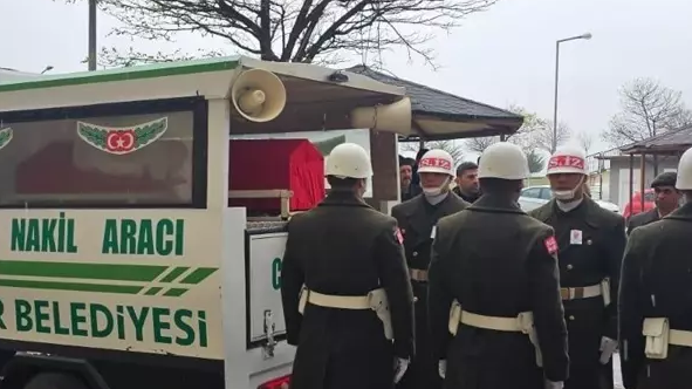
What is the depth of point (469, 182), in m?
7.121
